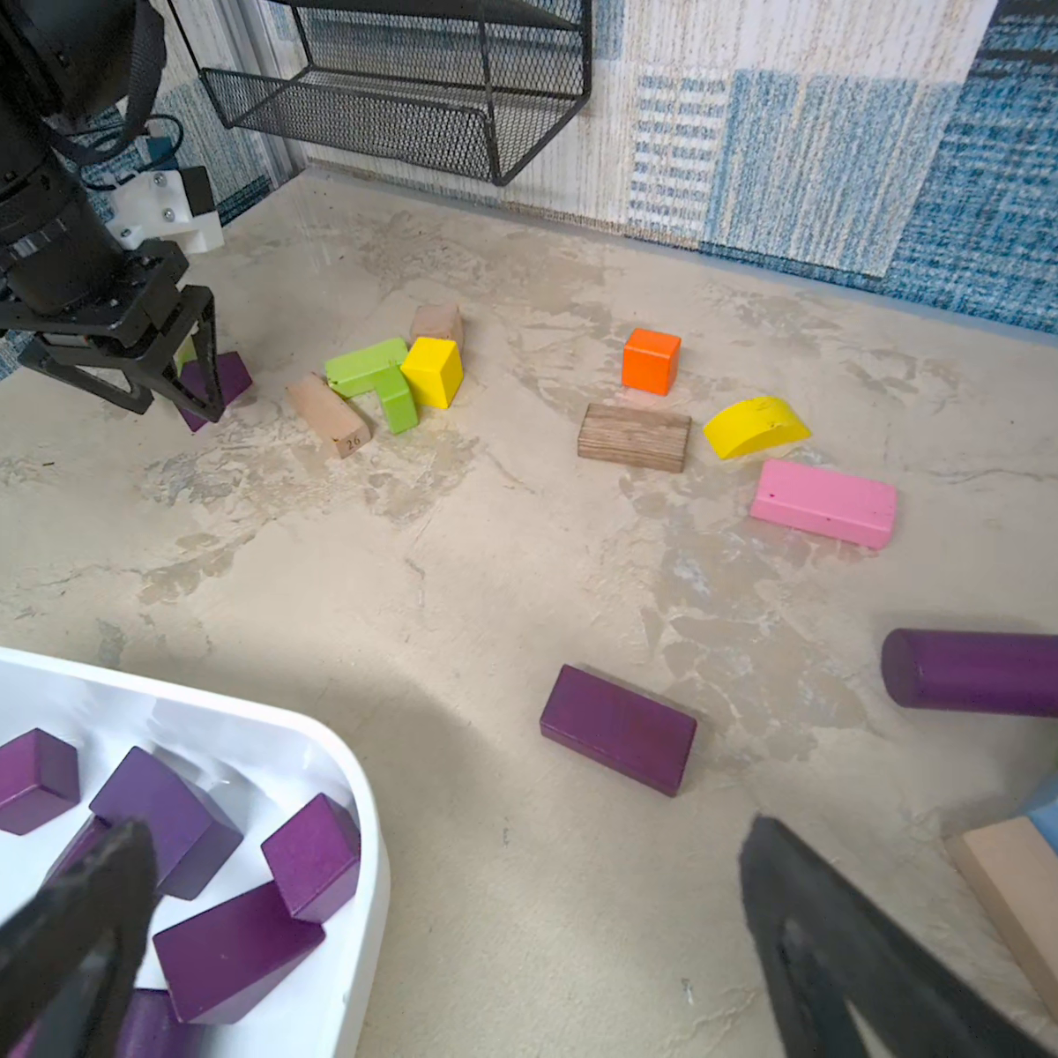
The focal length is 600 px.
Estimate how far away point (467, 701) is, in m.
0.284
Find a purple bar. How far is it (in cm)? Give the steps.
Location: (616, 729)
Endpoints: (603, 764), (638, 690)
Size in the image = √((638 − 603)² + (764 − 690)²) = 82 px
Physical size ≈ 3.3 cm
Depth = focal length × physical size ÷ size in the image = 600 × 3.3 ÷ 82 = 24.1 cm
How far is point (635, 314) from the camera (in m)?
0.428
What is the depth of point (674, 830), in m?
0.239
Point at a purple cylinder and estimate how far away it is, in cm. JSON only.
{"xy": [991, 672], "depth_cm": 22.7}
